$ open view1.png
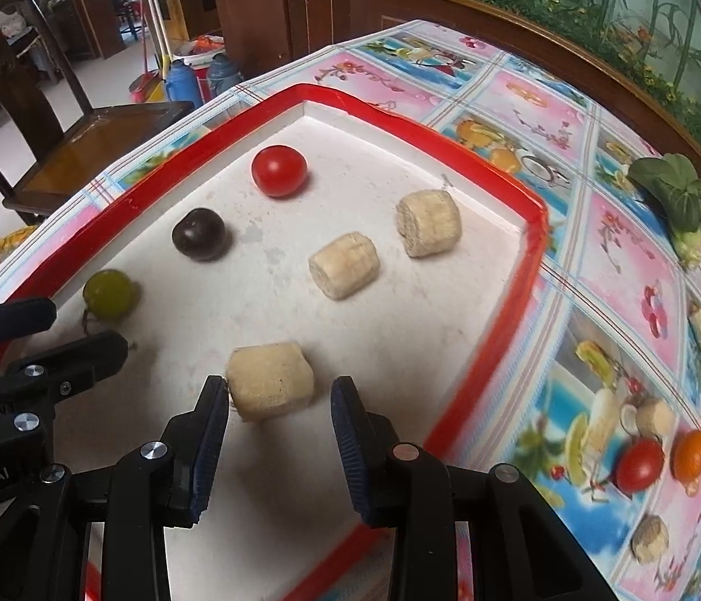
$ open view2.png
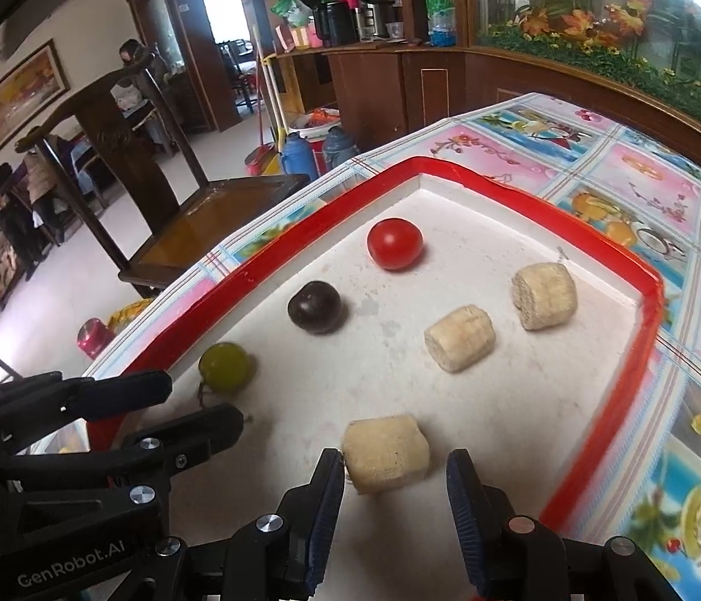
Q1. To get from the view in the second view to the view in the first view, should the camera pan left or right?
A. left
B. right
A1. B. right

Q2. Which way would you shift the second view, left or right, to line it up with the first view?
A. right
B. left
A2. B. left

